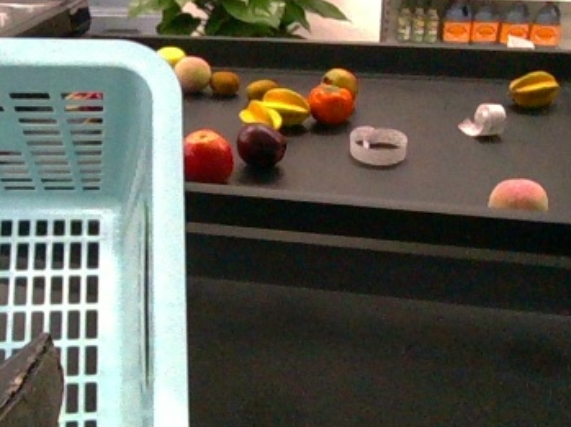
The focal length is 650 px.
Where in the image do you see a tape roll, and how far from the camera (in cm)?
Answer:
(378, 146), 120.2 cm
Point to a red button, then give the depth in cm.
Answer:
I can't spot any red button.
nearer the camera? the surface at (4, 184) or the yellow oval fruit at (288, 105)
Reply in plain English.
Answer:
Of the surface at (4, 184) and the yellow oval fruit at (288, 105), nearest the camera position is the surface at (4, 184).
